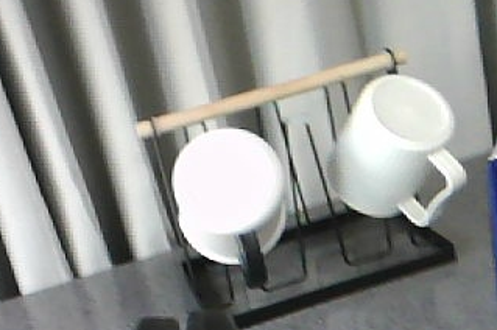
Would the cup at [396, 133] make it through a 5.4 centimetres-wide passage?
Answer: No.
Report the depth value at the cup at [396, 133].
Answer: 60.4 centimetres.
